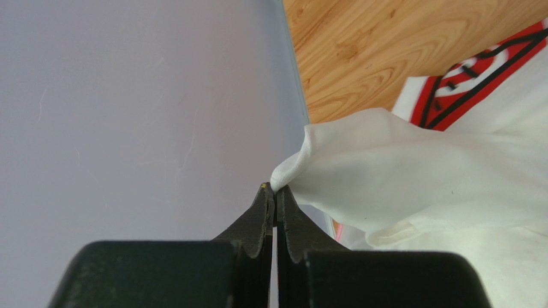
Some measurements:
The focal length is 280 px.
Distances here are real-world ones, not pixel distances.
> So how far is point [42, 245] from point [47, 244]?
0.4 cm
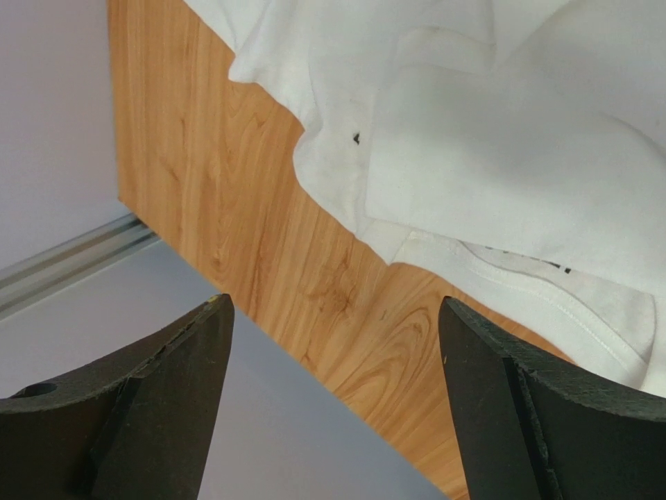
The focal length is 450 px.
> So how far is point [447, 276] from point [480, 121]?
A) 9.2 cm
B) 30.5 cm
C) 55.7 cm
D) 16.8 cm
A) 9.2 cm
